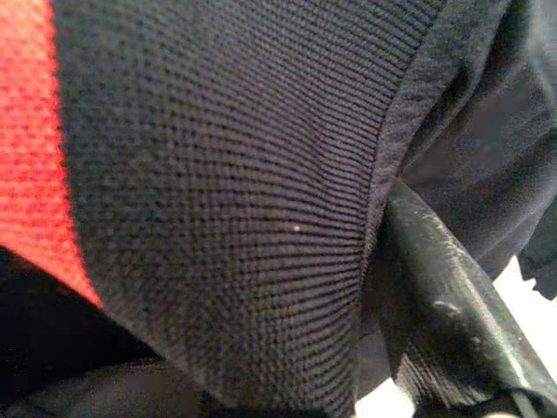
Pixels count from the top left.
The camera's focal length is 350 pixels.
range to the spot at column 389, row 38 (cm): 6.9
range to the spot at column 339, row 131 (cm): 6.7
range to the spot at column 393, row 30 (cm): 6.9
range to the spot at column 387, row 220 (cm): 7.1
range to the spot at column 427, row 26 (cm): 7.2
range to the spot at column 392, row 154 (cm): 7.5
